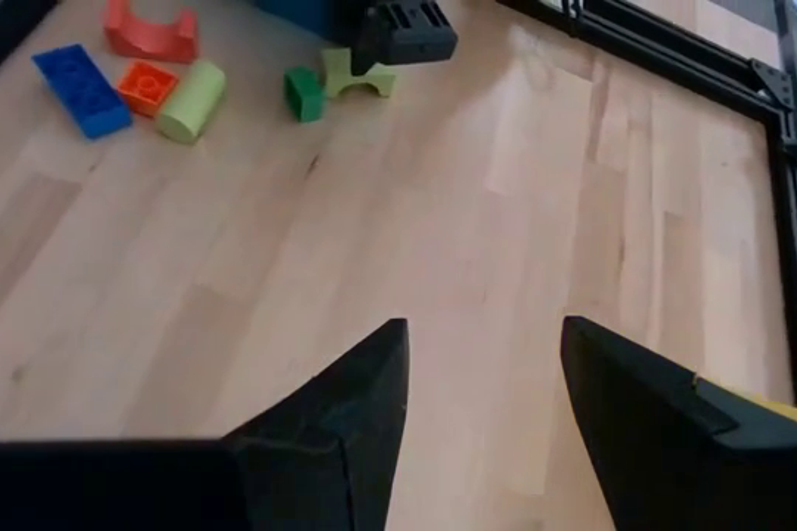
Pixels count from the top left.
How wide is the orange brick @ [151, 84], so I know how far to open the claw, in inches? It measures about 1.4 inches.
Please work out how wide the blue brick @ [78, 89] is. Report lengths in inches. Around 1.3 inches, I'd say.
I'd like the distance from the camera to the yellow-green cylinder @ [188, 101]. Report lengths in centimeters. It's roughly 35.1 centimeters from the lens.
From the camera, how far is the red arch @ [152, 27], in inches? It's roughly 14.6 inches from the lens.
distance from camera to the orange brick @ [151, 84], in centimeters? 35.2 centimeters.
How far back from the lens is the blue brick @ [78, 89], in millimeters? I'd say 332 millimeters.
